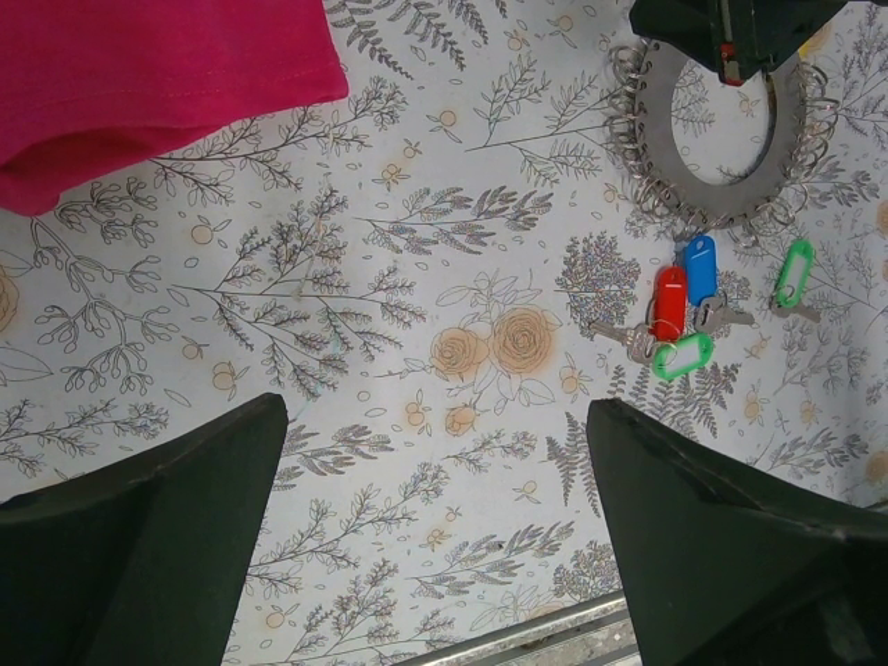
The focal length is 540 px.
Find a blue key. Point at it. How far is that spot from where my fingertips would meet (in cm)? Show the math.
Where the fingertips would meet: at (433, 407), depth ≈ 14.9 cm
Blue key: at (701, 271), depth ≈ 33.9 cm
Ahead = object depth − fingertip depth = 33.9 − 14.9 = 19.0 cm
Right of the fingertips ≈ 16.4 cm
Down from the fingertips ≈ -6.2 cm
Straight-line distance = √(ahead² + right² + down²) = √(19.0² + 16.4² + (-6.2)²) = 25.9 cm
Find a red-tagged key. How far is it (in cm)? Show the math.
Position in the image: (670, 297)
Edges: (666, 342), (673, 267)
Span in the image = √((673 − 666)² + (342 − 267)²) = 75 px
Real span ≈ 4.7 cm
Depth = focal length × real span ÷ span in the image = 540 × 4.7 ÷ 75 = 33.8 cm
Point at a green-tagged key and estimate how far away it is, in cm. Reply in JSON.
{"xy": [676, 360], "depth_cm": 34.6}
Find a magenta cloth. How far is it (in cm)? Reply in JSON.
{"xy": [113, 83], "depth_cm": 20.2}
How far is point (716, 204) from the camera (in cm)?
34.3
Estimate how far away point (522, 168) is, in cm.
29.6
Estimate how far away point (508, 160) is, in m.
0.292
